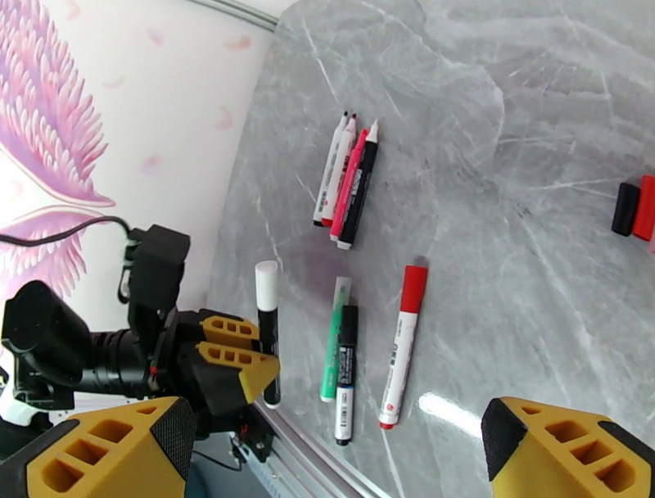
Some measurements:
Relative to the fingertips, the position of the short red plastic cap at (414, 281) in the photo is higher.
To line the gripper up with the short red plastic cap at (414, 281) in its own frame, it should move 61 mm right and 63 mm down.
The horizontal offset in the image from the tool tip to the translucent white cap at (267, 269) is 48 mm left.
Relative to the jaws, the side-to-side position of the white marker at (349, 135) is 12 mm right.
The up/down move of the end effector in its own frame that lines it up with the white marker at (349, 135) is 29 mm up.
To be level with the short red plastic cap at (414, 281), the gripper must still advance 176 mm.
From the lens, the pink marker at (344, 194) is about 356 mm away.
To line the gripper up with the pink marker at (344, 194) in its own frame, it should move 6 mm right and 27 mm down.
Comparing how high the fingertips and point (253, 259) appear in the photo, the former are lower.
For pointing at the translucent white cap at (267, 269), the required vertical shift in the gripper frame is down.
